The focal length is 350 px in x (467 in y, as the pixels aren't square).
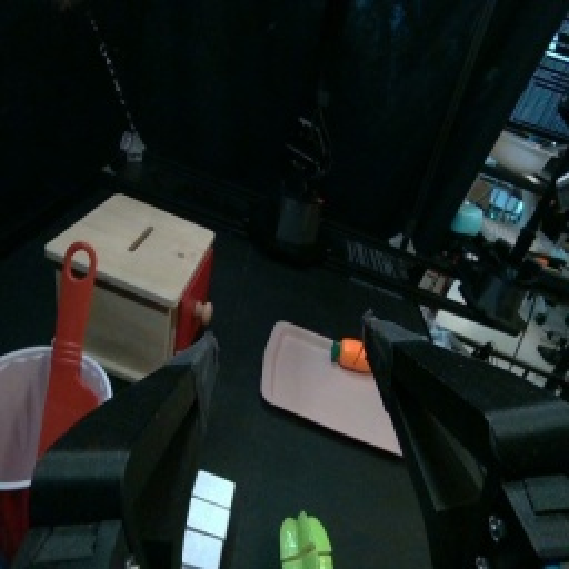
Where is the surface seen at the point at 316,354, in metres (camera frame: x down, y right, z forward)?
(0.083, 0.051, 0.571)

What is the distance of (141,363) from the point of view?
41.8cm

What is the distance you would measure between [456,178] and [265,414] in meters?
0.80

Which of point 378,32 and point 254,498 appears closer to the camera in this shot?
point 254,498

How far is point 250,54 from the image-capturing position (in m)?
0.90

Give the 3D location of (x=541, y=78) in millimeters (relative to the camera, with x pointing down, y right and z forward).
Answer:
(-535, 874, 1180)

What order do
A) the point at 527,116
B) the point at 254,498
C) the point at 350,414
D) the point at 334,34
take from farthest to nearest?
the point at 527,116, the point at 334,34, the point at 350,414, the point at 254,498

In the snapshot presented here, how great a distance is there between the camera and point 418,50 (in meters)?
0.89

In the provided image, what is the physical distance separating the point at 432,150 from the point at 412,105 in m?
0.11

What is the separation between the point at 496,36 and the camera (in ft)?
2.87

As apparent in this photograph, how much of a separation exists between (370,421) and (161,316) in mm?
310

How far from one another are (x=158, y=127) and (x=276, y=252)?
48.4 centimetres

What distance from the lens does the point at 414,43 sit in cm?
88.6

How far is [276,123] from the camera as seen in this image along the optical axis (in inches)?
37.99

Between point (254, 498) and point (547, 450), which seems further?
point (254, 498)

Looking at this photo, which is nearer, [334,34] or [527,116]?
[334,34]

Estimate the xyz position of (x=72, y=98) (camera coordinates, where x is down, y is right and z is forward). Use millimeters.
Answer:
(-285, -430, 694)

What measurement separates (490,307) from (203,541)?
0.79 metres

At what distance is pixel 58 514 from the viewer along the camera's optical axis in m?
0.07

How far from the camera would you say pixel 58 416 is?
26.6 centimetres

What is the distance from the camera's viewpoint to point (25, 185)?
609 millimetres

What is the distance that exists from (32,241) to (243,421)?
0.42 metres

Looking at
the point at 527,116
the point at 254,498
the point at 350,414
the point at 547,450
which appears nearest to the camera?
the point at 547,450
